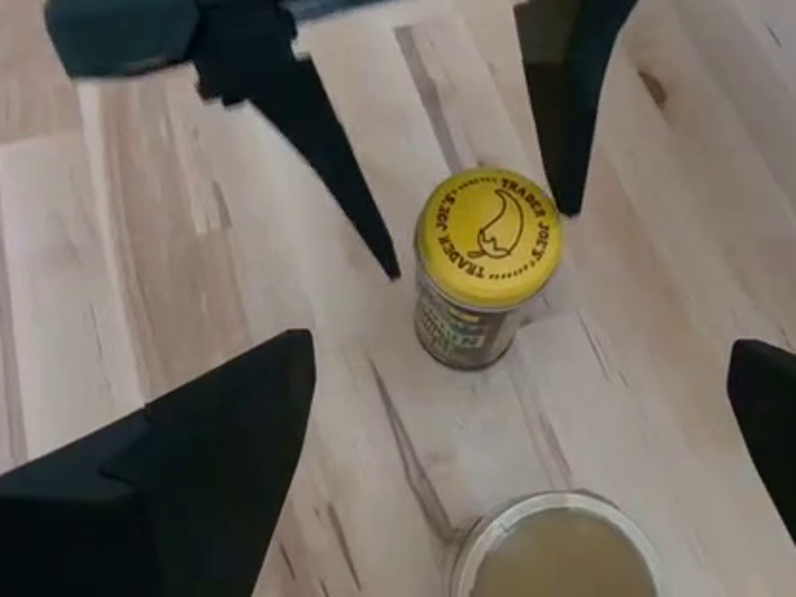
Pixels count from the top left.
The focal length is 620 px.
Next target the tan-topped jar at 551,555: what gripper-frame move gets the fingertips there? A rough figure will do. Reply in plain English.
=> Along the gripper's own axes, the tan-topped jar at 551,555 is offset from the fingertips by 1 centimetre right, 8 centimetres down and 3 centimetres forward.
